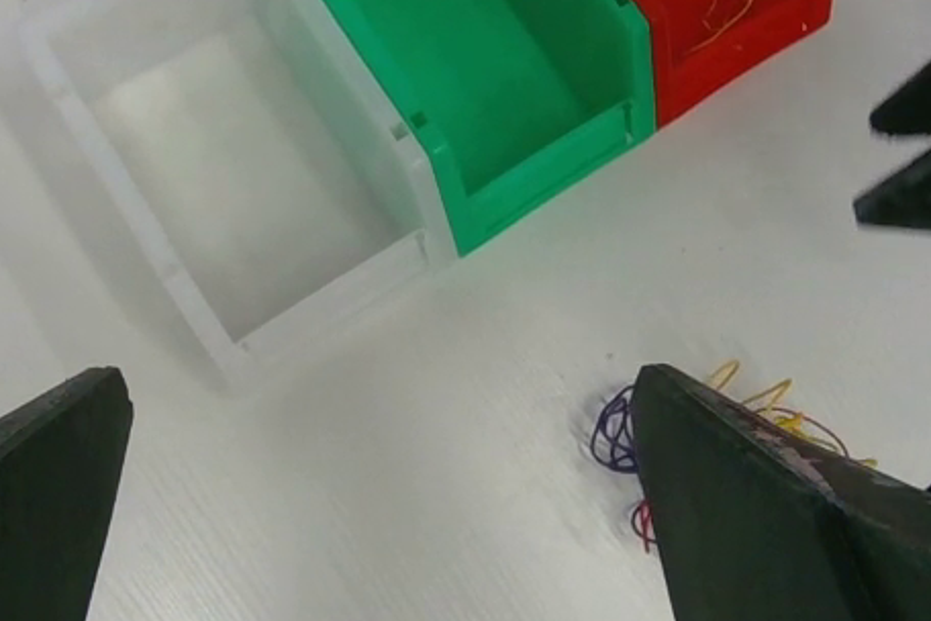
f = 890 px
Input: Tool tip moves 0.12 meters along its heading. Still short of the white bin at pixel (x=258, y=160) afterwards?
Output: Yes.
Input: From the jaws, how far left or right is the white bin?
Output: 0.062 meters to the left.
